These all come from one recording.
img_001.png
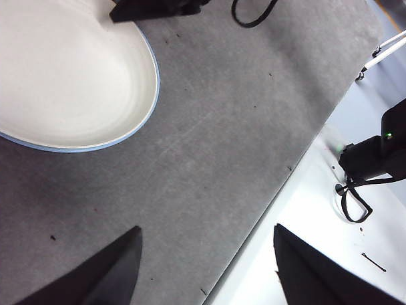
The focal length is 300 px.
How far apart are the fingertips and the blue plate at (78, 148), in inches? 7.3 inches
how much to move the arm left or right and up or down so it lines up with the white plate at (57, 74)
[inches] Left 6.1 inches / up 1.8 inches
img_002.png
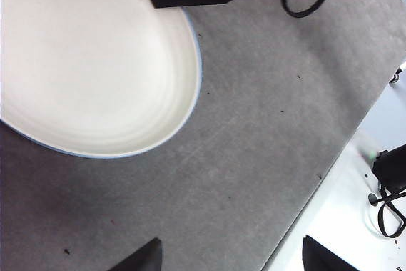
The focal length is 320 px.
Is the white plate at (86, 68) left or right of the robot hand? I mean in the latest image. Left
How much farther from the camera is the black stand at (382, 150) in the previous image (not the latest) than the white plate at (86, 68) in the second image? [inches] 7.0 inches
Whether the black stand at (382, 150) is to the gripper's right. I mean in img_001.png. Yes
